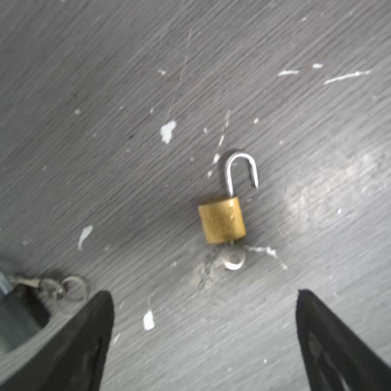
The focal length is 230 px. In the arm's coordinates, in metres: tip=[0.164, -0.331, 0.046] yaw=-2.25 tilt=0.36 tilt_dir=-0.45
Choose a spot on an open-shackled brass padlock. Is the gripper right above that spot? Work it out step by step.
Open-shackled brass padlock: at (222, 220)
Spot straight below the gripper: (205, 260)
Gap right in the picture ≈ 0.008 m
Gap up in the picture ≈ 0.025 m
Picture right, in the arm's axes = (cos(yaw), sin(yaw)) = (cos(-2.25), sin(-2.25)) = (-0.628, -0.778)
Picture up, in the arm's axes = (-sin(yaw), cos(yaw)) = (0.778, -0.628)
Move = gap right × picture right + gap up × picture up = 0.008 × (-0.628, -0.778) + 0.025 × (0.778, -0.628) = (0.014, -0.022) m
Goal = tip + move = (0.164, -0.331) + (0.014, -0.022) = (0.178, -0.353) m
Distance to move = √(0.014² + (-0.022)²) = 0.026 m
Lined up (within 0.02 m)? 0.026 ≥ 0.02, so no
